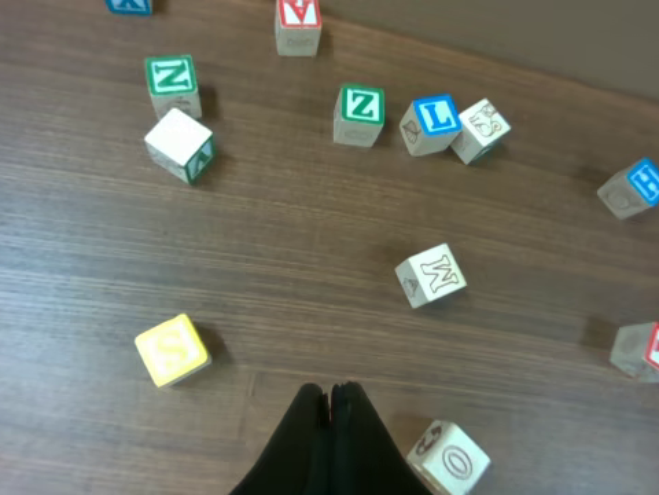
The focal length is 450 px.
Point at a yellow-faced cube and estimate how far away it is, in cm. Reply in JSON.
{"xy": [170, 348], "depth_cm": 23.9}
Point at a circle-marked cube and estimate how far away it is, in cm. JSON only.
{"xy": [446, 455], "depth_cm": 24.7}
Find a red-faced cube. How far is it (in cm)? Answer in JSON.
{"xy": [652, 352], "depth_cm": 28.8}
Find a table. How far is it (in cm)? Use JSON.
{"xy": [32, 275], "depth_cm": 26.6}
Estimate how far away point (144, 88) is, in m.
0.315
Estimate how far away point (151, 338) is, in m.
0.239
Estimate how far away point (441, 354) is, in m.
0.295
